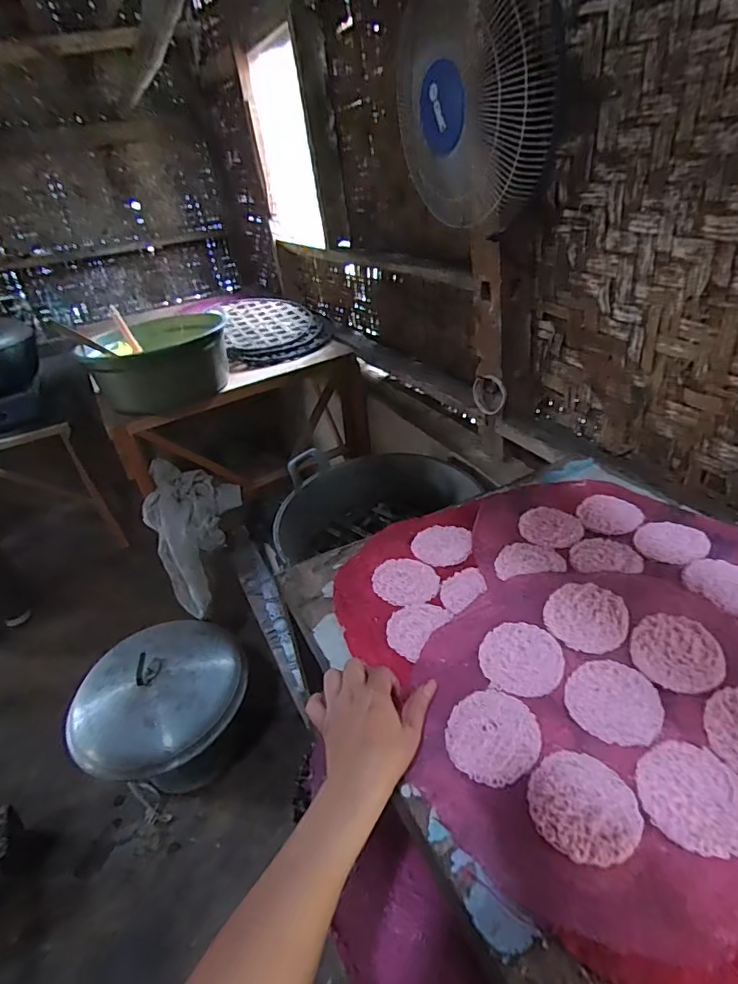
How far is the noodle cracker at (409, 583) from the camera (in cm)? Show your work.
Endpoints: (371, 583), (439, 583)
Real size ≈ 8.4 cm
Size in the image = 439 − 371 = 68 px
Focal length ≈ 510 px
Distance from the camera = focal length × real size / size in the image = 510 × 8.4 / 68 = 63.0 cm
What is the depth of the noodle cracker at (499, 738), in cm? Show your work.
Endpoints: (492, 689), (492, 788)
Real size ≈ 8.7 cm
Size in the image = 788 − 689 = 99 px
Distance from the camera = focal length × real size / size in the image = 510 × 8.7 / 99 = 44.8 cm
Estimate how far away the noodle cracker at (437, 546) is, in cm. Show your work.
Endpoints: (410, 547), (471, 547)
Real size ≈ 8.1 cm
Size in the image = 471 − 410 = 61 px
Distance from the camera = focal length × real size / size in the image = 510 × 8.1 / 61 = 67.7 cm
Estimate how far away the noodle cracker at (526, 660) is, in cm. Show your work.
Endpoints: (478, 660), (564, 660)
Real size ≈ 8.5 cm
Size in the image = 564 − 478 = 86 px
Distance from the camera = focal length × real size / size in the image = 510 × 8.5 / 86 = 50.4 cm
